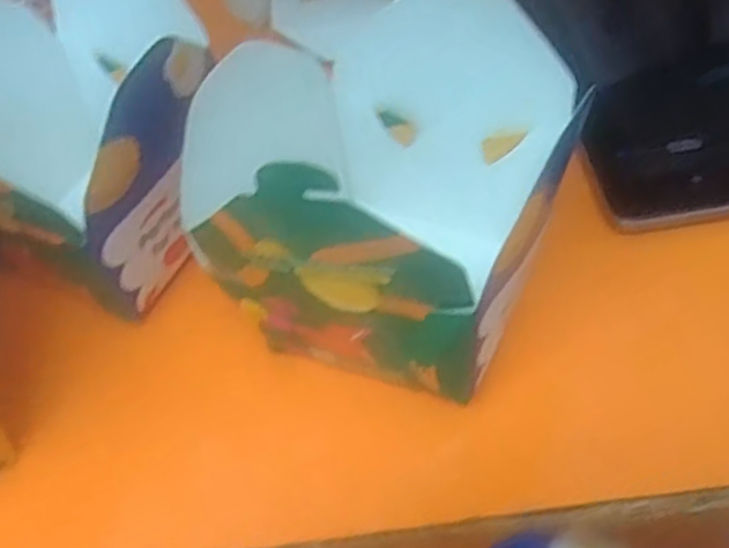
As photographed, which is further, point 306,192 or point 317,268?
point 317,268

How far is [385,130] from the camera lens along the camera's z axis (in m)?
0.351

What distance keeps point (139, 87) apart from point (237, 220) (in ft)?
0.249

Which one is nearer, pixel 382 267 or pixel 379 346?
pixel 382 267

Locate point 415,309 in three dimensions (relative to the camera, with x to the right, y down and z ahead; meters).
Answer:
(0.017, 0.012, 0.274)

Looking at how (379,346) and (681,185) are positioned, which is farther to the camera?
(681,185)

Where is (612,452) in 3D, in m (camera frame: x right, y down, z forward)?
(0.134, 0.096, 0.437)

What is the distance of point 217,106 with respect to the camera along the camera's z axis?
284 millimetres

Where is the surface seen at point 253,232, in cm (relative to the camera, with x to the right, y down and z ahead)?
(-3.5, -1.3, 25.9)

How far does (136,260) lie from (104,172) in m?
0.052

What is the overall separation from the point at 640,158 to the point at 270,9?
0.762 ft

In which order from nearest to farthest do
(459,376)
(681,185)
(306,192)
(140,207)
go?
(306,192), (459,376), (140,207), (681,185)

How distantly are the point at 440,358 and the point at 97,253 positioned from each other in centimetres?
13.6

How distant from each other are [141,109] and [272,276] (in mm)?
82

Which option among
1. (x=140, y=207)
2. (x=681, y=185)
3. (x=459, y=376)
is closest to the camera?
(x=459, y=376)

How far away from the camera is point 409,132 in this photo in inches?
13.69

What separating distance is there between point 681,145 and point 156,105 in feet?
0.792

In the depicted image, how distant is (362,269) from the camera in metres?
0.260

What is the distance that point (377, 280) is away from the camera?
0.262 meters

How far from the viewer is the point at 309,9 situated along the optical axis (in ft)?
1.593

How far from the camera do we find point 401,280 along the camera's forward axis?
0.854 feet

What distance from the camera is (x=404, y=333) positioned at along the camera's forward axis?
11.23 inches

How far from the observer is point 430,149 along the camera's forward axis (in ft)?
1.148
